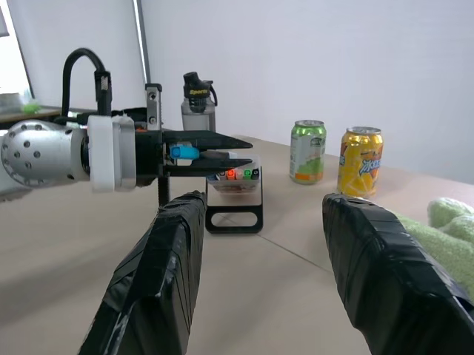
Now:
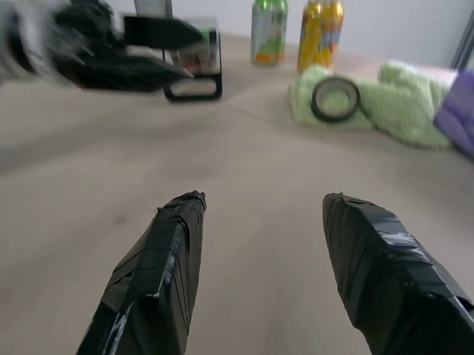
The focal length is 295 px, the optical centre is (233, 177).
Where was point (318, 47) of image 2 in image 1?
[358, 172]
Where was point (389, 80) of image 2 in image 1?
[443, 224]
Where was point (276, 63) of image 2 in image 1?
[316, 181]
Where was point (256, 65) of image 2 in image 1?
[295, 182]
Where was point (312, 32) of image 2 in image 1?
[351, 159]
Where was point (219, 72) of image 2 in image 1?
[260, 204]
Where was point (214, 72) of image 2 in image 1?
[255, 203]
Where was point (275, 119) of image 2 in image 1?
[319, 259]
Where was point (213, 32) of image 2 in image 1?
[256, 169]
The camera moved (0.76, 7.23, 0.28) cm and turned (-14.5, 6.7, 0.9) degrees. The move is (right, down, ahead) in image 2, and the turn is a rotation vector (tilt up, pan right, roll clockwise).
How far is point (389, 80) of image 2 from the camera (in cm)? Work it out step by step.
In image 1: (443, 224)
Lens distortion: small
Without the rotation = (443, 224) rotated by (14.5, -6.7, -0.9) degrees = (394, 145)
Disparity in y = 145 - 80 = 65 px
Pixels from centre = 145 - 177 = -32 px
Depth = (focal length × move down - pixels from centre × move ahead) / disparity = (295 × 7.23 - (-32) × 0.28) / 65 = (2132.85 - (-8.96)) / 65 = 2141.81 / 65 = 33.0 cm
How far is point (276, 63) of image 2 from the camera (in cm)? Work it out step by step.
In image 1: (316, 181)
Lens distortion: small
Without the rotation = (316, 181) rotated by (14.5, -6.7, -0.9) degrees = (281, 105)
Disparity in y = 105 - 63 = 42 px
Pixels from centre = 105 - 177 = -72 px
Depth = (focal length × move down - pixels from centre × move ahead) / disparity = (295 × 7.23 - (-72) × 0.28) / 42 = (2132.85 - (-20.16)) / 42 = 2153.01 / 42 = 51.3 cm
